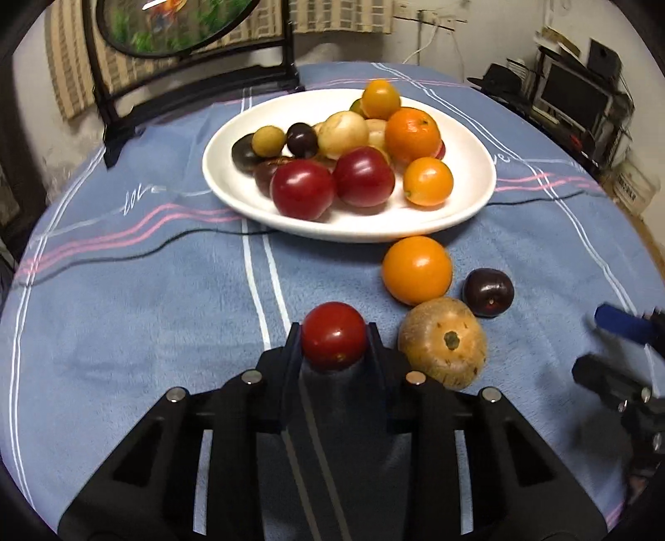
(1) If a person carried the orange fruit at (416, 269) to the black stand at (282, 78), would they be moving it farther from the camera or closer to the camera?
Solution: farther
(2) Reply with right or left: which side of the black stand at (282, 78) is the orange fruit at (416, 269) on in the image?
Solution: right
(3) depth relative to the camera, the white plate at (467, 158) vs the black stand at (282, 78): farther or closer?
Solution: closer
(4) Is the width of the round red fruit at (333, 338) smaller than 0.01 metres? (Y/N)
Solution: N
